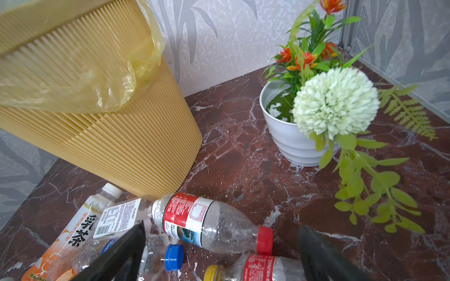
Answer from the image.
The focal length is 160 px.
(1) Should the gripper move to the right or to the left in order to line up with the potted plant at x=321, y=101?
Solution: right
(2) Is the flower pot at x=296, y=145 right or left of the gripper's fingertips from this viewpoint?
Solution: right
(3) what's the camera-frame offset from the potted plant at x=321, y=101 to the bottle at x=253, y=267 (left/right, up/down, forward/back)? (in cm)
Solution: 5.0 cm left / 16.2 cm down / 3.6 cm forward
